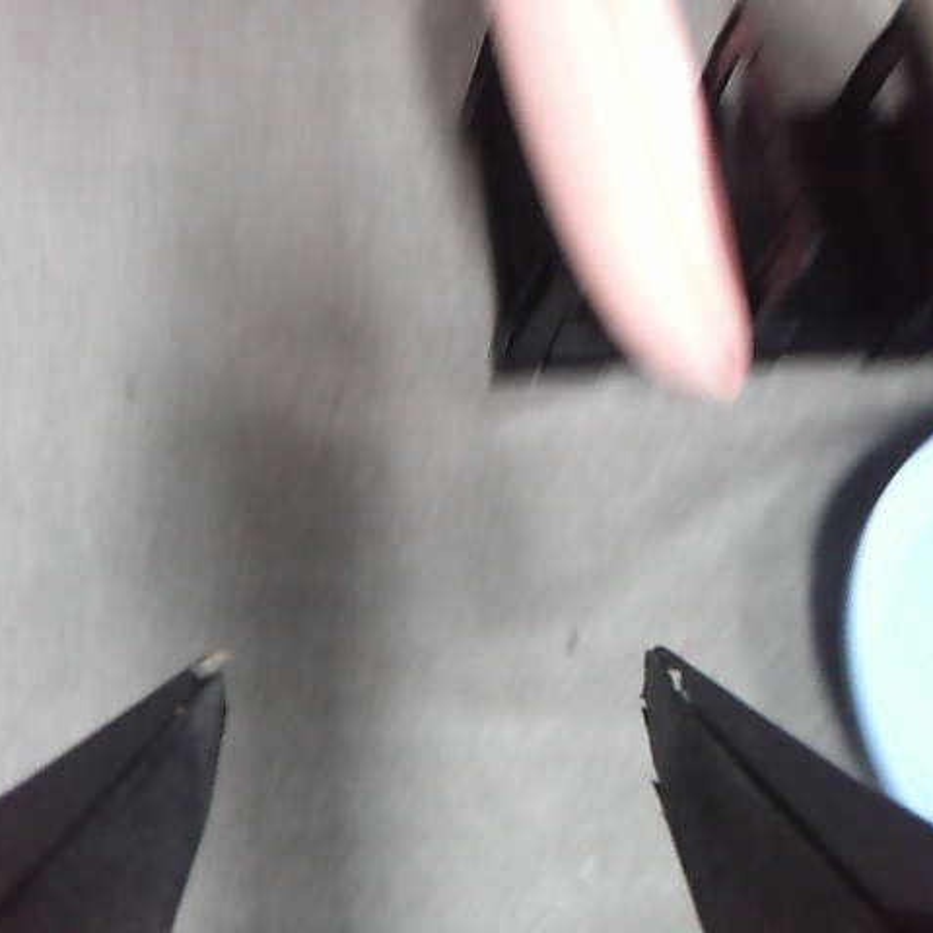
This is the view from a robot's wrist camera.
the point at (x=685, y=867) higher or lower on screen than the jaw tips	lower
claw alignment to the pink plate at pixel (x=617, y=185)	4.4 cm right and 6.0 cm up
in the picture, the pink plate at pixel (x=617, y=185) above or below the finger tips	above
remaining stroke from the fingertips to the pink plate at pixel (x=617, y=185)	12.7 cm
